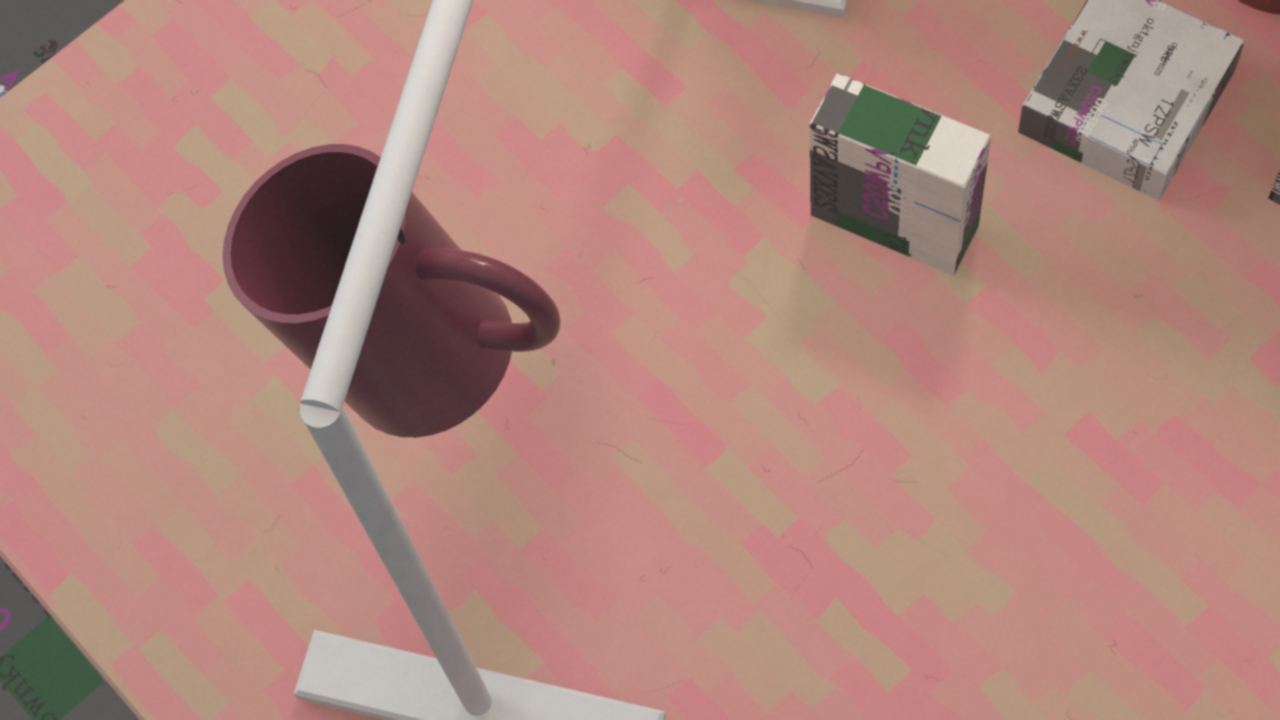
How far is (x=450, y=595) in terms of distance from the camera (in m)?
1.053

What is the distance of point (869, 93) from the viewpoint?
103.2 cm

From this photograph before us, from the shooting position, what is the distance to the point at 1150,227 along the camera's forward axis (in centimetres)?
109.8

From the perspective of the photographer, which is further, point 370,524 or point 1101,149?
point 1101,149

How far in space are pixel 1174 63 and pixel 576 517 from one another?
1.147ft

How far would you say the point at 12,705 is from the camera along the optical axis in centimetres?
199.5

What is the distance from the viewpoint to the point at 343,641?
1.036 meters

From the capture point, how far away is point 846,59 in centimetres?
114.4

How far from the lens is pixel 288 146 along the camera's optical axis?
114.7cm

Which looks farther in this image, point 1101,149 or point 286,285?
point 1101,149

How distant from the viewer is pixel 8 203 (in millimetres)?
1146

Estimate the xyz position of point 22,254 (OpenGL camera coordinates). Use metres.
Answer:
(-0.297, 0.051, -1.135)

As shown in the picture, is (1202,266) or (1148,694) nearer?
(1148,694)

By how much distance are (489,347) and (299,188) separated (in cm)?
8.4

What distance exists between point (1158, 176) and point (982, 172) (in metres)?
0.096

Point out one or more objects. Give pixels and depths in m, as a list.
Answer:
- mug (420,306): 0.771 m

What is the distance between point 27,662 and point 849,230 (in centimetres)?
114.1

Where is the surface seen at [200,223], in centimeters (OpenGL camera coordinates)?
(-21.1, 6.6, -113.4)
